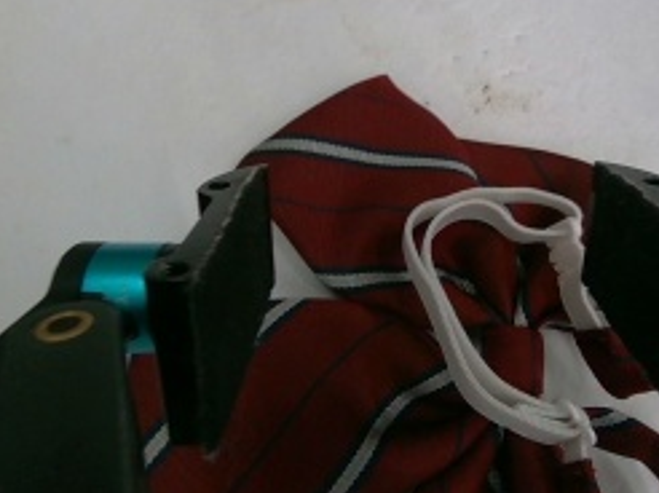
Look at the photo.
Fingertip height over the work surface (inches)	2.1
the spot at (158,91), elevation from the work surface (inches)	0.0
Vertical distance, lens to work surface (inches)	6.2
